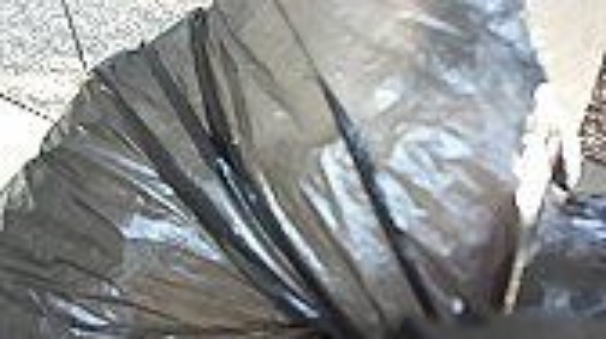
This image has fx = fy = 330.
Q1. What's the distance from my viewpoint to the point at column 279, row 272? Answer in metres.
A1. 0.127

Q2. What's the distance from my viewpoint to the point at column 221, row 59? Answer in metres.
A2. 0.144

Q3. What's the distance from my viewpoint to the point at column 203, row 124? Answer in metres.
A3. 0.141

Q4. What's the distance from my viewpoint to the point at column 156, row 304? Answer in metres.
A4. 0.130

